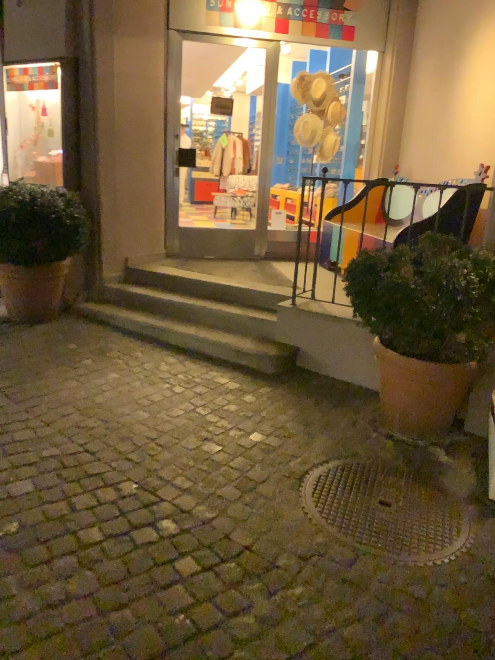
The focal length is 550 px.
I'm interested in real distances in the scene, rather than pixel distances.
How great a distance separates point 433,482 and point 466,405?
1.76 ft

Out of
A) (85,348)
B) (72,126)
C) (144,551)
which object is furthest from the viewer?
(72,126)

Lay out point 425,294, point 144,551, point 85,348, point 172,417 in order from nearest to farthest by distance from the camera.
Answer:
point 144,551
point 425,294
point 172,417
point 85,348

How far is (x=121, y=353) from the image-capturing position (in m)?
3.72

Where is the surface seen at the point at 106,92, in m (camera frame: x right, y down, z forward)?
(-1.13, -1.85, 4.42)

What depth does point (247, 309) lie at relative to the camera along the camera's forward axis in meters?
4.22

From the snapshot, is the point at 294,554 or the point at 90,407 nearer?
the point at 294,554

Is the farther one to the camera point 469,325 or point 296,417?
point 296,417

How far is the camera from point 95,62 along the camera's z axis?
4.27 meters

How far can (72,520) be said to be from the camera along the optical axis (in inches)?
81.3

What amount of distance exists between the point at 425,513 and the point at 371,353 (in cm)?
88

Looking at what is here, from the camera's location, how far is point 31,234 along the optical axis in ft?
12.5

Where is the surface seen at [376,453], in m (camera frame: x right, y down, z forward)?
(0.65, 0.65, 2.75)

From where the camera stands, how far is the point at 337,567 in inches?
77.5

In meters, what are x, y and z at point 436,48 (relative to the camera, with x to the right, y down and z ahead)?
(1.63, -2.35, 4.73)

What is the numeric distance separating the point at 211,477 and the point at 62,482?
63 cm

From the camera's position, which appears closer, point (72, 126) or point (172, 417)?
point (172, 417)

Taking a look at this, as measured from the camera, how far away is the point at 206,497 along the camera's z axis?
2.30m

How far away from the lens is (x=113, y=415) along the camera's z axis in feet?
9.53

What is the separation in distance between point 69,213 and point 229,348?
59.8 inches

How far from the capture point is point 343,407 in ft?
10.7

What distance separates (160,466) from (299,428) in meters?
0.83

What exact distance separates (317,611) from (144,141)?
4.03 m
